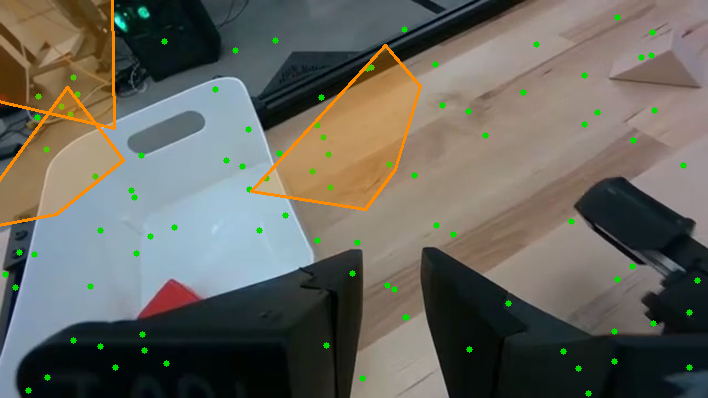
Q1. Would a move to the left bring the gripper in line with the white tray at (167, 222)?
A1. yes

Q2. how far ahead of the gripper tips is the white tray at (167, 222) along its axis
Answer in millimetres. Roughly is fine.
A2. 171

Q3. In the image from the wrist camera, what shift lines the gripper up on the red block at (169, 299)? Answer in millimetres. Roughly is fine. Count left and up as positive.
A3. 127, -75

